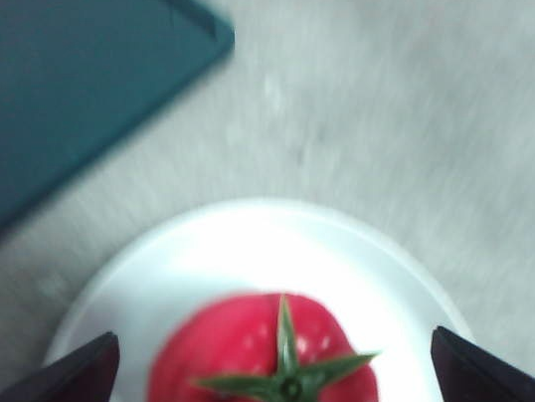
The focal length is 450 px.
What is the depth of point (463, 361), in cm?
10.2
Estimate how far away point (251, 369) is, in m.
0.138
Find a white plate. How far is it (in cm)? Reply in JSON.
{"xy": [248, 245], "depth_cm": 22.6}
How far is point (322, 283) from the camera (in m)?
0.226
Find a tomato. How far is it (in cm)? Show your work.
Pixel: (257, 387)
Edges: (149, 382), (375, 382)
Span in the image = 375 - 149 = 226 px
Actual span ≈ 7.4 cm
Distance = focal length * actual span / span in the image = 450 * 7.4 / 226 = 14.7 cm
